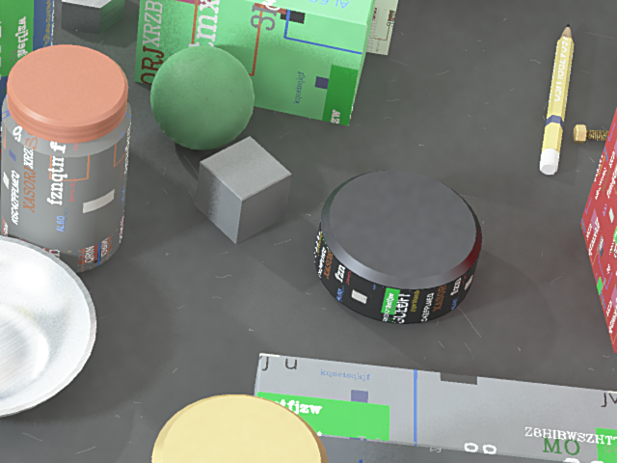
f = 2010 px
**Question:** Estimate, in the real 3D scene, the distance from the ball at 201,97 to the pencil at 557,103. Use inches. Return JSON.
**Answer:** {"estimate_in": 8.6}

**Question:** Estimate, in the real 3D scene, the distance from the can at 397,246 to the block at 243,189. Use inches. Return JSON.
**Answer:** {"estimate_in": 3.4}

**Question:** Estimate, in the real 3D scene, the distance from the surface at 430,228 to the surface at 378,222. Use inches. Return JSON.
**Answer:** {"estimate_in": 1.1}

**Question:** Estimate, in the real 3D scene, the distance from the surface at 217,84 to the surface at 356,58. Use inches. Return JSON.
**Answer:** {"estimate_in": 3.2}

